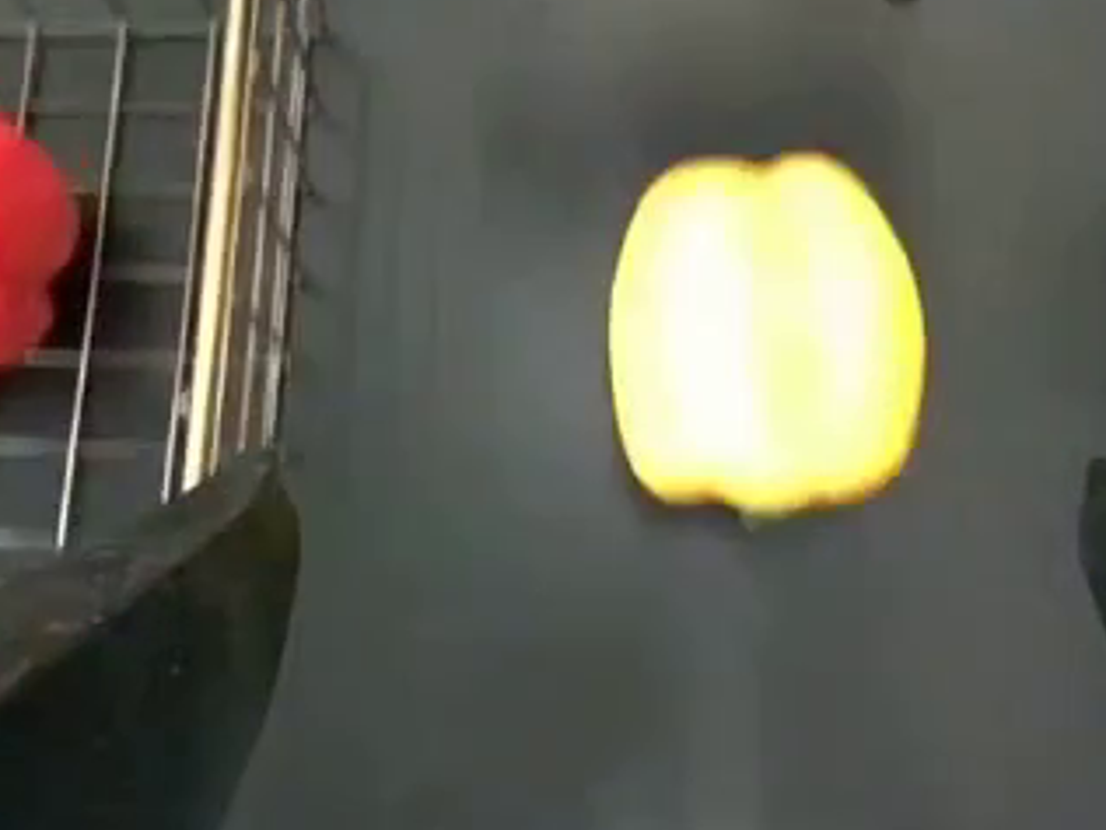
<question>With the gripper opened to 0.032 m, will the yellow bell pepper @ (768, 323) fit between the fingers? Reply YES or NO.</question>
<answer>NO.</answer>
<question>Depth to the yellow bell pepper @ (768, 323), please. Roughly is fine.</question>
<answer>10 in.</answer>
